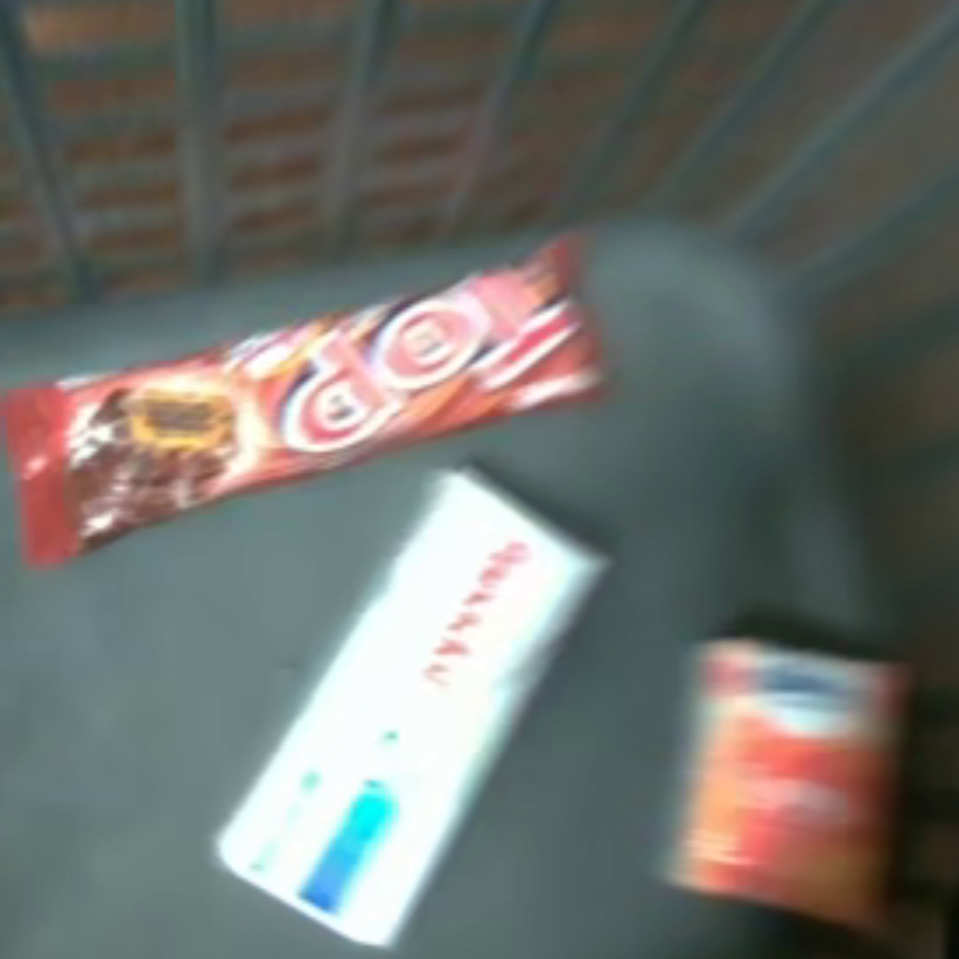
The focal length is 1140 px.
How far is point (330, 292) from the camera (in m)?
0.343
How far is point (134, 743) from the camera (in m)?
0.319
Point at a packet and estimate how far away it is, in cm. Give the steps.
Pixel: (145, 439)
Opposite edges: (19, 481), (586, 324)
Apparent size = √((586 - 19)² + (481 - 324)²) = 588 px
Real size ≈ 17.4 cm
Depth = focal length × real size / apparent size = 1140 × 17.4 / 588 = 33.7 cm
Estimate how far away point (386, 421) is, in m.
0.330
